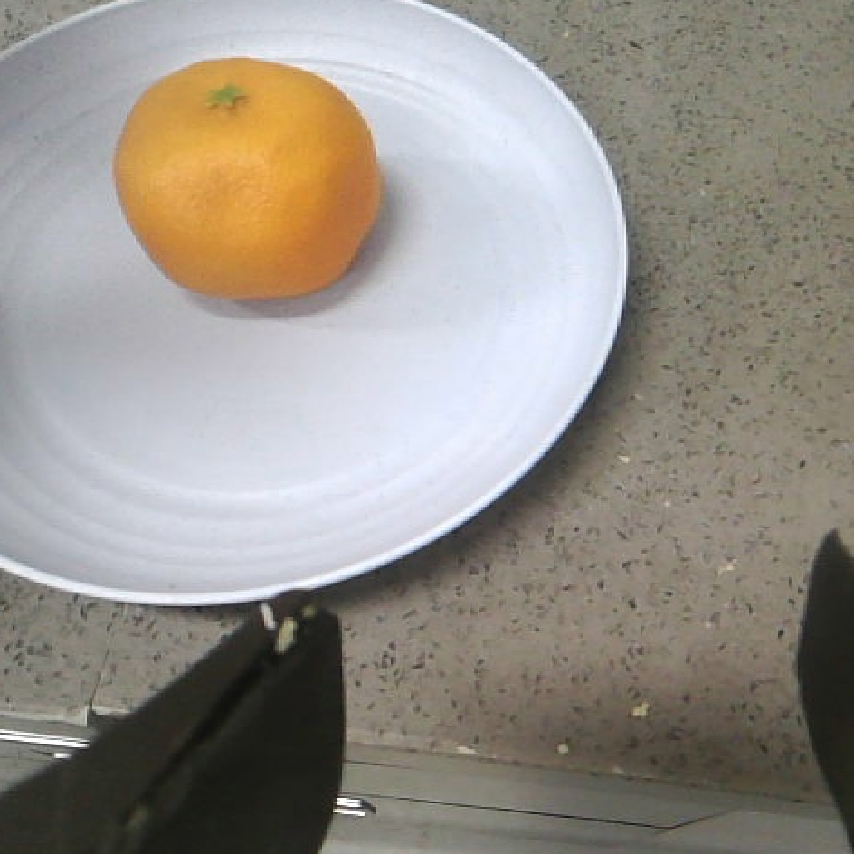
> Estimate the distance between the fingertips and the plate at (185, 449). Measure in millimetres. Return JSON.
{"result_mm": 185}
